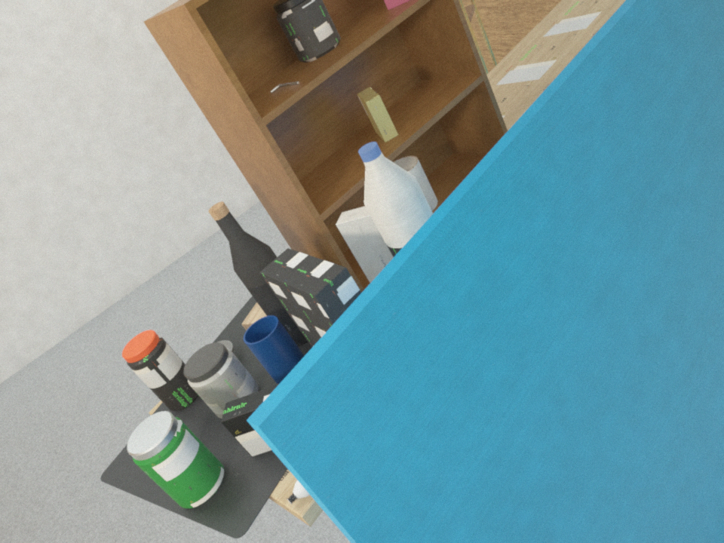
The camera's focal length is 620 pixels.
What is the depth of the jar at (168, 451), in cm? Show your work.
Real span ~ 15.4 cm
Endpoints: (140, 423), (212, 495)
Apparent span = sqrt((212 - 140)**2 + (495 - 423)**2) = 102 px
Depth = focal length * real span / apparent span = 620 * 15.4 / 102 = 93.6 cm
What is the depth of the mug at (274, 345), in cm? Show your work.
Real span ~ 6.5 cm
Endpoints: (258, 359), (289, 335)
Apparent span = sqrt((289 - 258)**2 + (359 - 335)**2) = 39 px
Depth = focal length * real span / apparent span = 620 * 6.5 / 39 = 103.3 cm
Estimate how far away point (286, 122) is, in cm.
119.9
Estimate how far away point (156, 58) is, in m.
3.948
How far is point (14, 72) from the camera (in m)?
3.635
